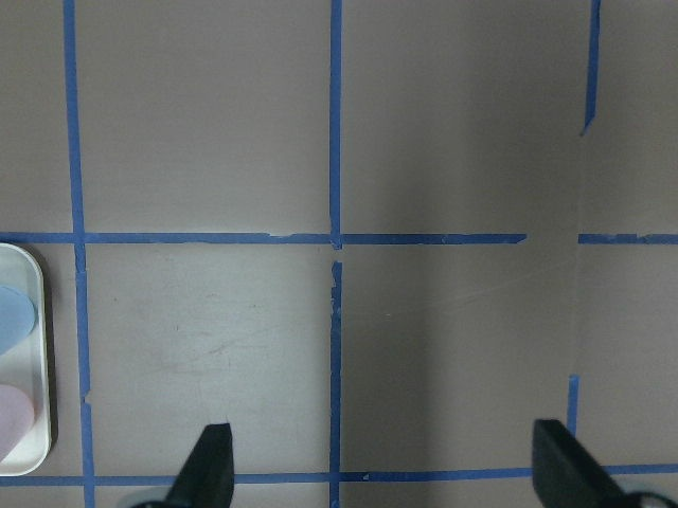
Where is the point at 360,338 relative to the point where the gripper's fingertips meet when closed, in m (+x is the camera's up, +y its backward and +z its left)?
(-0.025, -0.320, -0.005)

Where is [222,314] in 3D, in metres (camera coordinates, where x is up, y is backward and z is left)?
(-0.059, -0.472, 0.116)

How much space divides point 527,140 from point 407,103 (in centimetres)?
12.1

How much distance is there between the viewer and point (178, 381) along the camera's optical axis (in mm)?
477

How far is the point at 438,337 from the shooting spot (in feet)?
1.588

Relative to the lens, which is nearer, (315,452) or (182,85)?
(182,85)

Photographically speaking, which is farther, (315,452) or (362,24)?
(315,452)

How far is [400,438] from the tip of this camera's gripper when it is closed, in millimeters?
359

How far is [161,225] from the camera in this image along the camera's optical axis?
462mm

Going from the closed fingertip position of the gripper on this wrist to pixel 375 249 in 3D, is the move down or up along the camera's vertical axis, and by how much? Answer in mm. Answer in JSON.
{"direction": "up", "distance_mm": 62}

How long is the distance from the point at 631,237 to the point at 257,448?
16.75 inches

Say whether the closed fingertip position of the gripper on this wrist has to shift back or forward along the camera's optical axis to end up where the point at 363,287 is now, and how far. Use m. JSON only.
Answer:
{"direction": "forward", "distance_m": 0.316}

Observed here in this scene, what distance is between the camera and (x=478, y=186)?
472 millimetres

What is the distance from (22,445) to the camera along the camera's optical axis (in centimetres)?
46.8

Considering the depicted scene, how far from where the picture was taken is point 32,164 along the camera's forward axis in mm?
451

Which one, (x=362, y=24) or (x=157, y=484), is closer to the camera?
(x=362, y=24)

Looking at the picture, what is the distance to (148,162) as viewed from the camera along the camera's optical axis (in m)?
0.456

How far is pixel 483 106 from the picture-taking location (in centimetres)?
46.5

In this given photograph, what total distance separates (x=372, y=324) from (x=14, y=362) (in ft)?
1.125

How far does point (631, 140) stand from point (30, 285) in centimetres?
59.0

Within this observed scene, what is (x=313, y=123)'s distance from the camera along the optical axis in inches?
18.07

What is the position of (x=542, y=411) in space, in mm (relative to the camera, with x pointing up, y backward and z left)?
(-160, -497, -202)

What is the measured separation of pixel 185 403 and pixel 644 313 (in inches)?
18.33

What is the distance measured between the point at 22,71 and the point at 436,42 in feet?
1.247

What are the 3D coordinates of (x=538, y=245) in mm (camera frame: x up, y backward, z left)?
(8, -480, -191)
